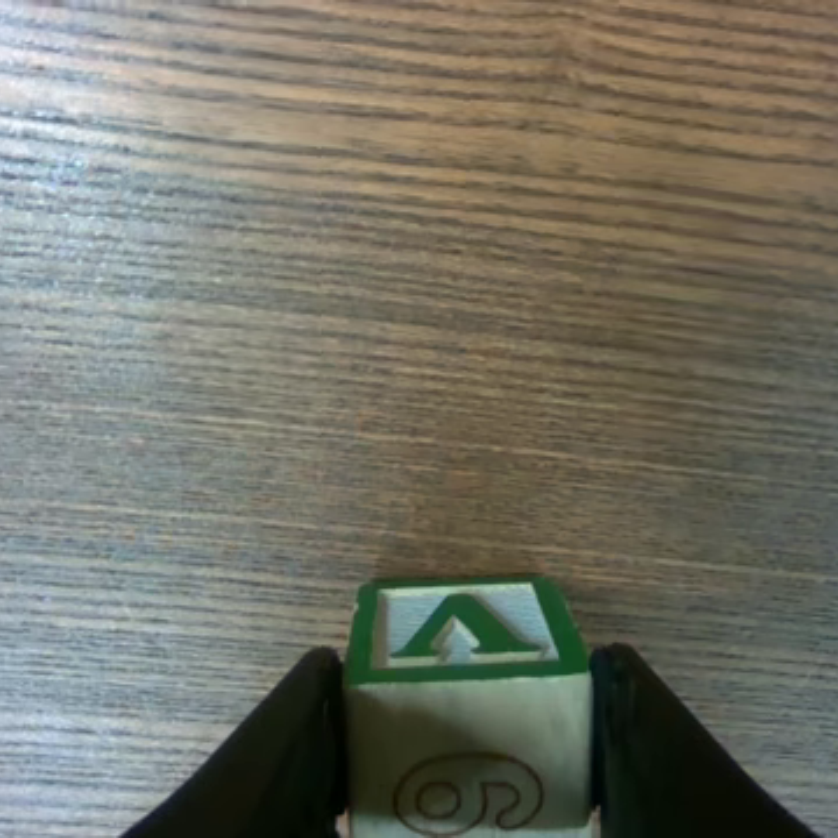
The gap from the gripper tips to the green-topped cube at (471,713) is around 0.4 in.
